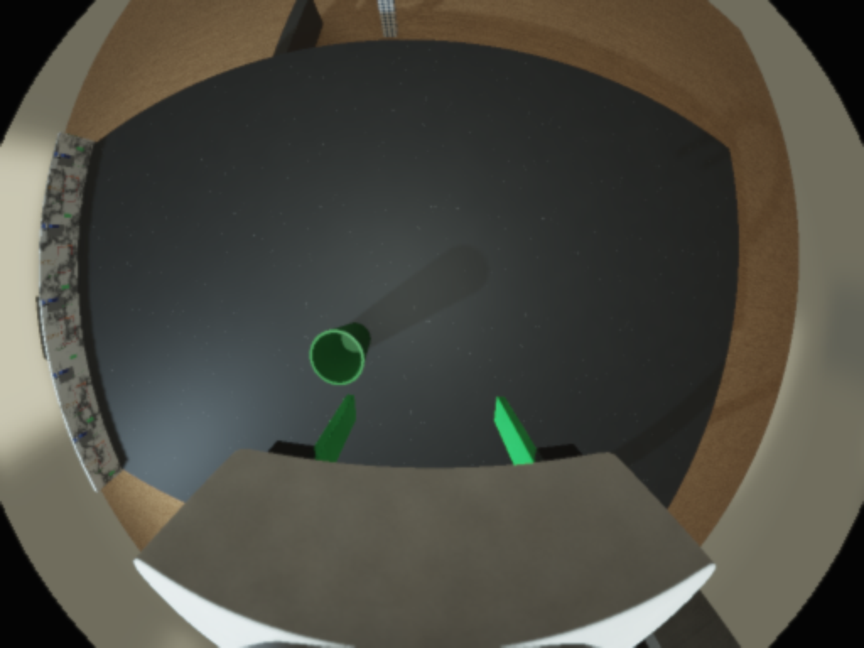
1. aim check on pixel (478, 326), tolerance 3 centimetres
no
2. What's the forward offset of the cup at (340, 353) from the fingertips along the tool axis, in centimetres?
About 25.9 centimetres along the axis.
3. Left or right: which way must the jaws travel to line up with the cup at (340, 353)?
The cup at (340, 353)? left.
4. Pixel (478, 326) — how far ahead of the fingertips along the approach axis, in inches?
11.5 inches more.
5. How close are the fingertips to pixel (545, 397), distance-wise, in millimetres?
I estimate 381 millimetres.
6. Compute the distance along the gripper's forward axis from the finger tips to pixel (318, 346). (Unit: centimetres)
20.1 centimetres in the pointing direction.
